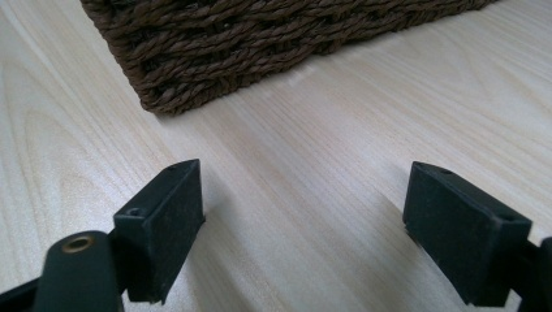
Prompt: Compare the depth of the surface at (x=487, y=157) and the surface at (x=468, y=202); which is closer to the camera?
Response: The surface at (x=468, y=202).

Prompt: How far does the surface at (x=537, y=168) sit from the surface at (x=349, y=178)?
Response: Approx. 3.0 inches.

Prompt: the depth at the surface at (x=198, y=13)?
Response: Approx. 4.0 inches.

